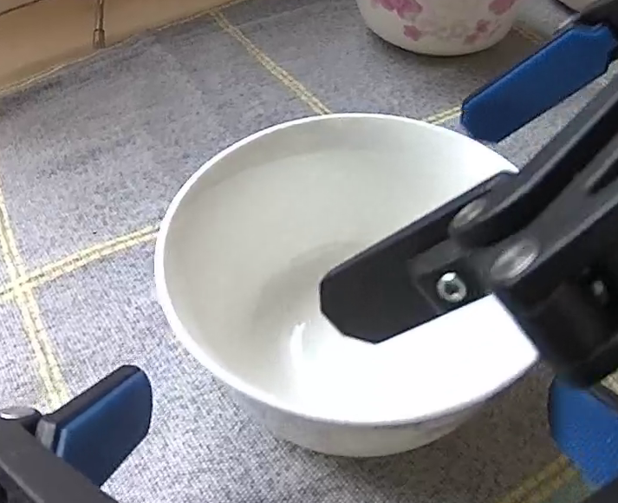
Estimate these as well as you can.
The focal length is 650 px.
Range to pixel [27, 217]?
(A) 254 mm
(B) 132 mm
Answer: A
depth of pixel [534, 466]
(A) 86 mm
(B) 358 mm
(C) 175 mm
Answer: C
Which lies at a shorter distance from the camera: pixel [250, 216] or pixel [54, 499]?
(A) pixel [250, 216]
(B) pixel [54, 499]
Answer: B
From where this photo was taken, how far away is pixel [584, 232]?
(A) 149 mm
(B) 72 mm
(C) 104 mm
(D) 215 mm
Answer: B
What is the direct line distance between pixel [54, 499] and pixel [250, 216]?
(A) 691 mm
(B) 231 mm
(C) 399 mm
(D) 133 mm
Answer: D
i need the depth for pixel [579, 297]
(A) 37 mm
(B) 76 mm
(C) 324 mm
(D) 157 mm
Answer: B
